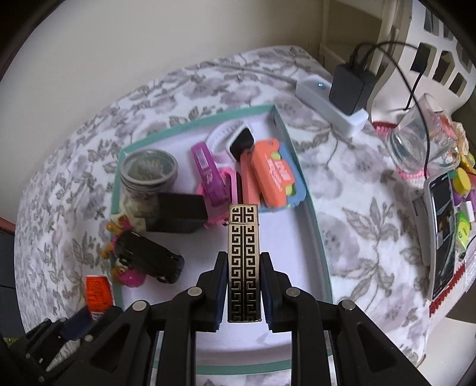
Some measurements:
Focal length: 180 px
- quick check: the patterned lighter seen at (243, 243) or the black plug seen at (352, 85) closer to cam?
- The patterned lighter
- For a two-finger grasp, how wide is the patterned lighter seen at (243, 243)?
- 1.8 centimetres
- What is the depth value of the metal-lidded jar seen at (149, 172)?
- 18.0 centimetres
